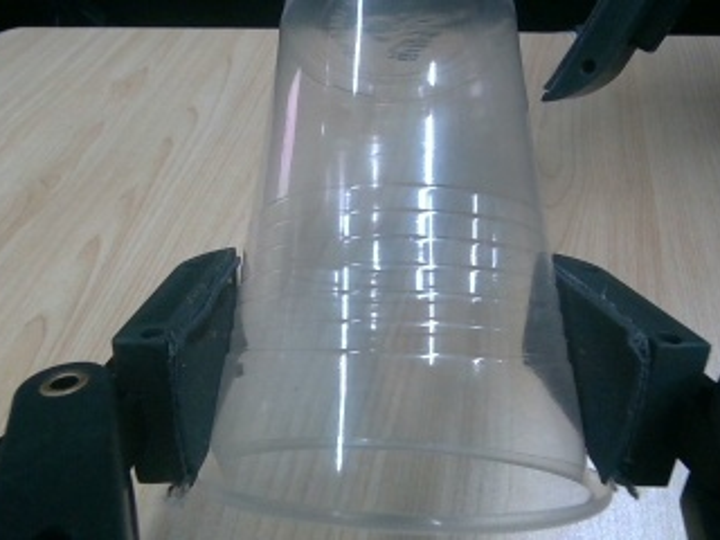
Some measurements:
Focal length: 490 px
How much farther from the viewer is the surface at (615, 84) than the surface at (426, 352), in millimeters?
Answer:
Estimated 223 millimetres.
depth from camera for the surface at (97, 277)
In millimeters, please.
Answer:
I'd say 235 millimetres.
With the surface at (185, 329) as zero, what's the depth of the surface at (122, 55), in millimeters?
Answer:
Roughly 306 millimetres.
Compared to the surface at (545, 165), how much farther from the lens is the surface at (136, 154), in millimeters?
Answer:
By about 39 millimetres.
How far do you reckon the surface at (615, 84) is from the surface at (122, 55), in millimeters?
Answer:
Roughly 354 millimetres in a straight line.
